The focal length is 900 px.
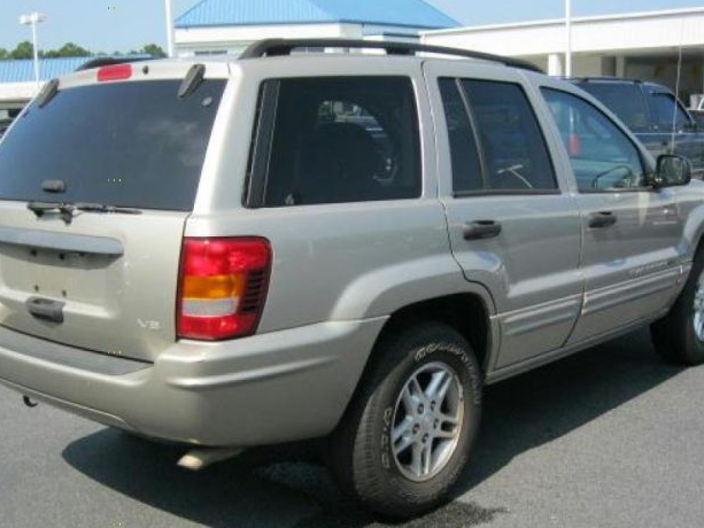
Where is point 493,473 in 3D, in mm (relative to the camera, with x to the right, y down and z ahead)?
(691, 1025, 4390)

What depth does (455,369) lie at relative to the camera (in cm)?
405

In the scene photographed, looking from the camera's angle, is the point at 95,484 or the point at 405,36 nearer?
the point at 95,484

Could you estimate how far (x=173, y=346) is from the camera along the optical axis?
10.6ft

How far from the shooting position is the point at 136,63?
12.5 feet

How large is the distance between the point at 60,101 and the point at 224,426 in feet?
5.84

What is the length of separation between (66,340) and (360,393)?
47.8 inches

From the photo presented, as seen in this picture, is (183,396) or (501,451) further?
(501,451)

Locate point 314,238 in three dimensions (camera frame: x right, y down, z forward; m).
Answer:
(-0.14, -0.10, 3.39)

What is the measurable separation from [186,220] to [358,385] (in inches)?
39.8

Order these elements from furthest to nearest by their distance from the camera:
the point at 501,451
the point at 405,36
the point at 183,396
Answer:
the point at 405,36 → the point at 501,451 → the point at 183,396

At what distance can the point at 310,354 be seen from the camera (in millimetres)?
3366

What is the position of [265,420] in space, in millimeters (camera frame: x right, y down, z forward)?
(-321, 584, 3339)

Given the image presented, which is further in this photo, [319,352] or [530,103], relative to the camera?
[530,103]

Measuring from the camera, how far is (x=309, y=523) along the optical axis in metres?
3.85

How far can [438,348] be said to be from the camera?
153 inches

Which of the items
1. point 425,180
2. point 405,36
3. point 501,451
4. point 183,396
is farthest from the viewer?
point 405,36

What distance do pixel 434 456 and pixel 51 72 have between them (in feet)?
216

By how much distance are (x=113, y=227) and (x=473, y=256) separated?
1.59 metres

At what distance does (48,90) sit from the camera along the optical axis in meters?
4.24

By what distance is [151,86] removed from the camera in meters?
3.67

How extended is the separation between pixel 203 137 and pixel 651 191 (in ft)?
10.2

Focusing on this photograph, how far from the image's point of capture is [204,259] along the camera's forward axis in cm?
316
